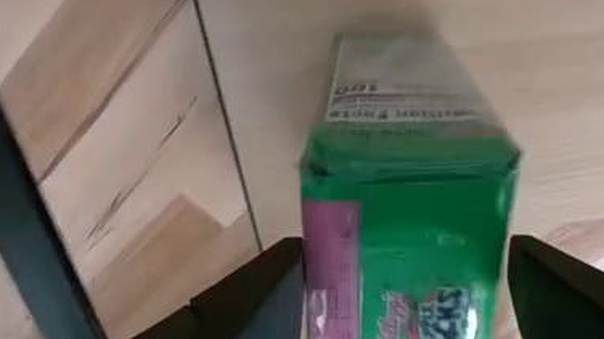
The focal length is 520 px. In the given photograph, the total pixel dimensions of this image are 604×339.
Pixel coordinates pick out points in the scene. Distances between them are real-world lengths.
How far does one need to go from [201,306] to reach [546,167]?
19.3 cm

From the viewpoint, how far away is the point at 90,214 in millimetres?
303

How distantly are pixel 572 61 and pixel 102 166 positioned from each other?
23.7 cm

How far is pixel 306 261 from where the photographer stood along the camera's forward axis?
104 mm

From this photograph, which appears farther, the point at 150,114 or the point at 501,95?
the point at 150,114

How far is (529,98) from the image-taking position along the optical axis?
0.210 metres

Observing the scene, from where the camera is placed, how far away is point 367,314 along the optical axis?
0.345 ft

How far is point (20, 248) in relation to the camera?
0.314m

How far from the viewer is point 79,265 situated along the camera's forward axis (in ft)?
1.042

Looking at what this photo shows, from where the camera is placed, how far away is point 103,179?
293 mm

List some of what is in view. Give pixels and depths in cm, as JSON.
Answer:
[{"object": "green cereal box", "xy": [405, 278], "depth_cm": 10.1}]

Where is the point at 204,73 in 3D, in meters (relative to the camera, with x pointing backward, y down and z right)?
(-0.264, -0.048, -0.047)

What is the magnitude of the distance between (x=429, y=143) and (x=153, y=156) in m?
0.211

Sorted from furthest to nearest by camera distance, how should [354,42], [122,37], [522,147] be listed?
[122,37] > [522,147] > [354,42]

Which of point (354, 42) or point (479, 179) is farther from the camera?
point (354, 42)

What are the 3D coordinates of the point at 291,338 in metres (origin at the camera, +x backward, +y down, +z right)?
(-0.092, 0.030, -0.002)

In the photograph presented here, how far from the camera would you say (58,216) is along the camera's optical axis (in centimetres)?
30.4

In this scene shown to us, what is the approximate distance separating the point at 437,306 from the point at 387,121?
40 mm
